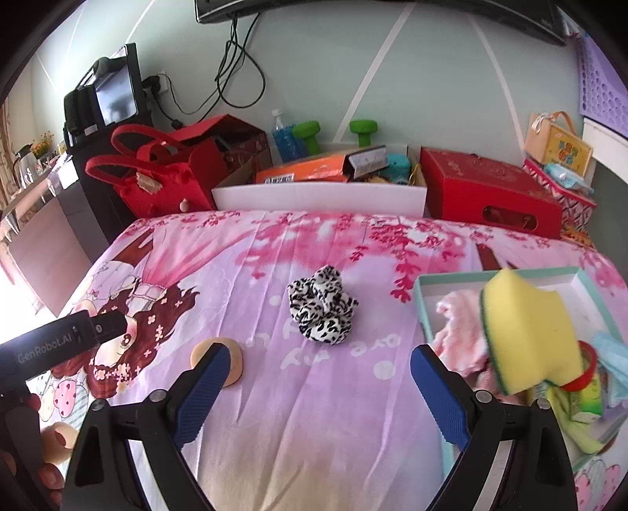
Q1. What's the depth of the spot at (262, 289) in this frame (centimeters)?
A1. Roughly 26.9 centimeters from the viewpoint.

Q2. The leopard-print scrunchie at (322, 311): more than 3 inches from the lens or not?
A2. Yes

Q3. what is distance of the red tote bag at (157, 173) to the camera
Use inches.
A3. Around 14.0 inches.

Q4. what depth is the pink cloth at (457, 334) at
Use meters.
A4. 0.144 meters, roughly.

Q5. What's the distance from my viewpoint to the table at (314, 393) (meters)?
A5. Somewhere near 0.180 meters.

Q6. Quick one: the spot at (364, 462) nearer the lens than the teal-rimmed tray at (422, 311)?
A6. Yes

